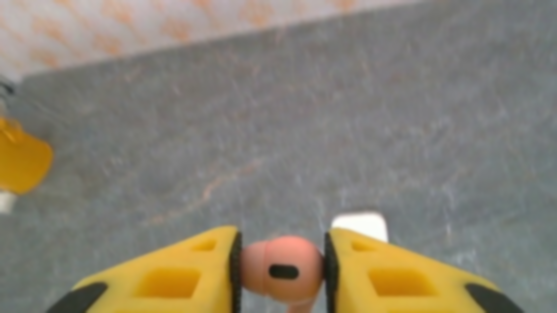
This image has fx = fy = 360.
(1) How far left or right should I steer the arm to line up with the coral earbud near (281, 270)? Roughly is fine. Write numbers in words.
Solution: one millimetre to the left
